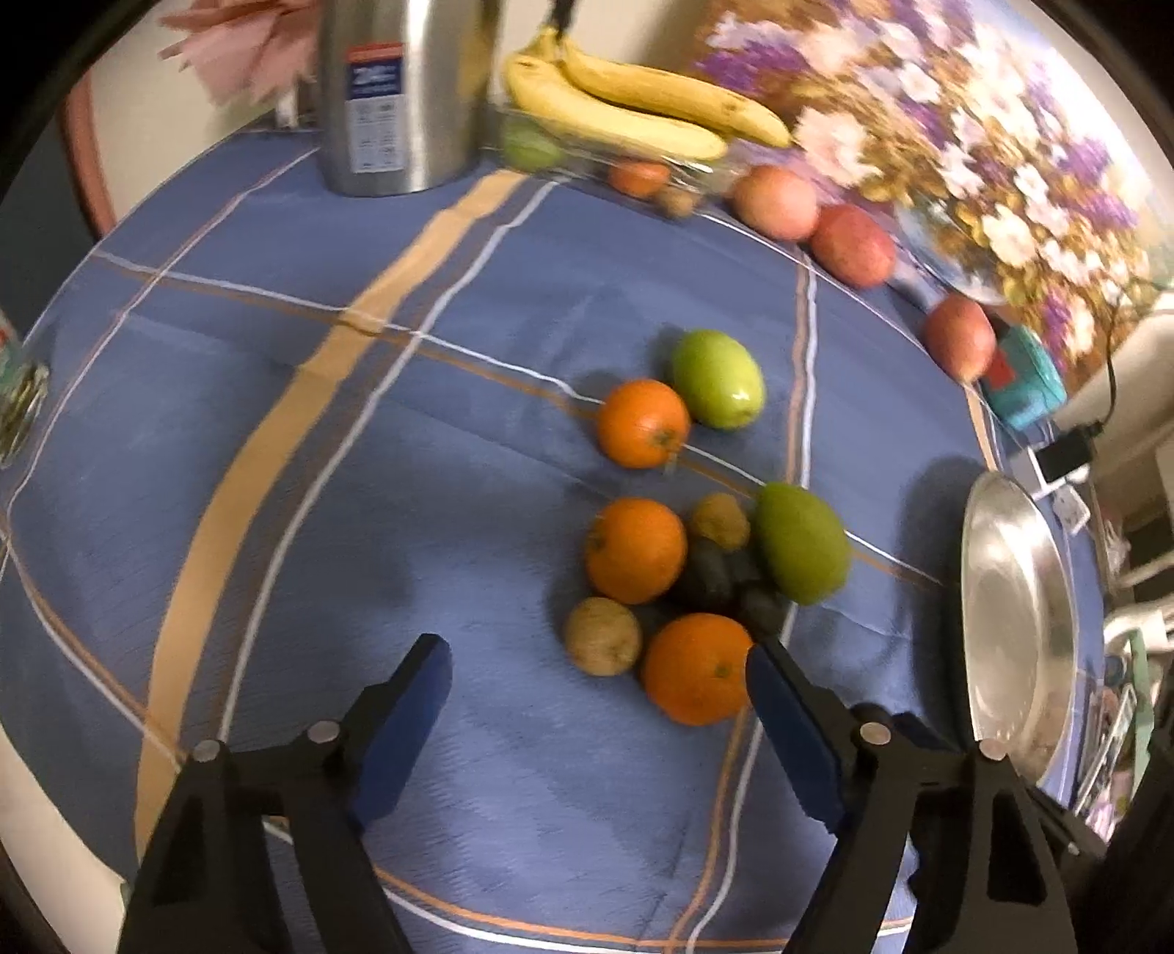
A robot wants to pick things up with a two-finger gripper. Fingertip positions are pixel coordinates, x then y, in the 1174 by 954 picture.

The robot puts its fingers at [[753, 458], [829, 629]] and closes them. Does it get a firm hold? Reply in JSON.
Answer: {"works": true}

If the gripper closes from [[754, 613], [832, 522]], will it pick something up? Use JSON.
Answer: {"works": true}

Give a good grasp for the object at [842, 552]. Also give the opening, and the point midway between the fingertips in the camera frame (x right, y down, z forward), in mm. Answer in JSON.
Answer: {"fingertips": [[762, 472], [821, 617]], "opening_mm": 70, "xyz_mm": [87, 12, 183]}

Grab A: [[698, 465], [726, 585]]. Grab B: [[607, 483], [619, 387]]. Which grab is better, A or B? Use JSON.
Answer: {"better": "B", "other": "misses"}

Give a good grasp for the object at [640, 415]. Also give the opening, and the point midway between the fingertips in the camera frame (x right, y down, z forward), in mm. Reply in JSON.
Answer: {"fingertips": [[575, 401], [693, 474]], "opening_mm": 57, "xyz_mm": [17, -32, 182]}

